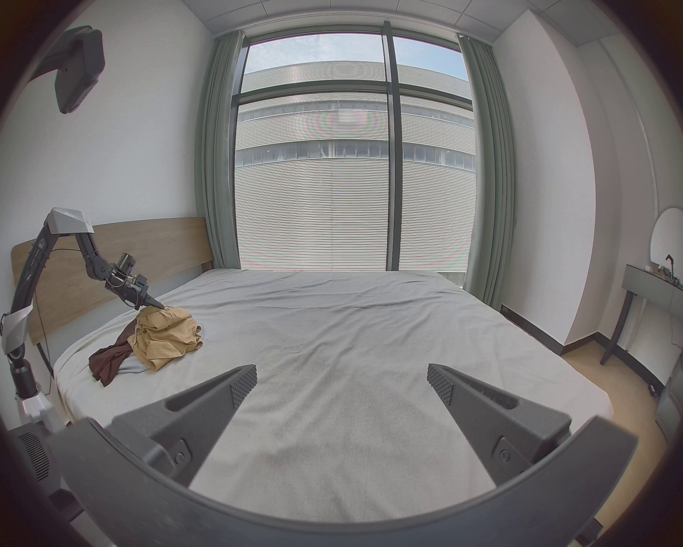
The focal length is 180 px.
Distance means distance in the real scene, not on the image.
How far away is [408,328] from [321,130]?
1641mm

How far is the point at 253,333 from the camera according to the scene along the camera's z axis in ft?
2.051

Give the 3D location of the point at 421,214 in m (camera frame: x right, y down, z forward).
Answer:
(0.661, -0.489, 1.408)

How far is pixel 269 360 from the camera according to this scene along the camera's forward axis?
19.51 inches

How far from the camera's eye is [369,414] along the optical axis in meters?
0.330

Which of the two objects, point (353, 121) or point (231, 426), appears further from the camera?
point (353, 121)

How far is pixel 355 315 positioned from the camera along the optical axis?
76.5 cm

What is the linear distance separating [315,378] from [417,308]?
0.573 metres

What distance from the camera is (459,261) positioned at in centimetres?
148.2

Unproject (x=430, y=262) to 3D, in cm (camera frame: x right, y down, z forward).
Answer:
(77.1, -10.2, 150.1)

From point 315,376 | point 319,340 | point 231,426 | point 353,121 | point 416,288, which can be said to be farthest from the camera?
point 353,121

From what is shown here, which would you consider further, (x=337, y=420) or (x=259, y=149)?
(x=259, y=149)

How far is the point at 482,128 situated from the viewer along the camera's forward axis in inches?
41.17

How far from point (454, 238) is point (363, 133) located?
119.5cm

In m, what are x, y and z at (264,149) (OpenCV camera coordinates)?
(-0.678, -1.099, 1.375)

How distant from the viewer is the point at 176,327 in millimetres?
492

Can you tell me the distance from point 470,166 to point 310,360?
187.0 cm

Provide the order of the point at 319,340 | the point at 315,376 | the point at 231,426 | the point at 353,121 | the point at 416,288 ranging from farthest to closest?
the point at 353,121 > the point at 416,288 > the point at 319,340 > the point at 315,376 > the point at 231,426

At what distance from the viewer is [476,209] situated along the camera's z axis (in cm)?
128.0

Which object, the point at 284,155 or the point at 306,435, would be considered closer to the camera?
the point at 306,435

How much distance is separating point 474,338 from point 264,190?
1.754 metres

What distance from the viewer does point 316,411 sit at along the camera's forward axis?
0.343 meters

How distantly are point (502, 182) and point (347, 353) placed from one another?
1.767m
